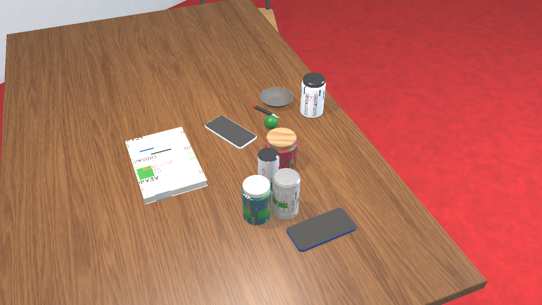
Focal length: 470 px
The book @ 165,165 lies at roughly 1.29 m from the camera.
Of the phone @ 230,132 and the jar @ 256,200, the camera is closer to the jar.
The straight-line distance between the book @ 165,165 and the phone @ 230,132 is 0.23 m.
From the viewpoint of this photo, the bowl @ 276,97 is 1.56 m away.
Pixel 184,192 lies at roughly 1.24 m from the camera.
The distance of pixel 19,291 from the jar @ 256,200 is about 0.55 m.
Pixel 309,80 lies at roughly 1.41 m from the camera.
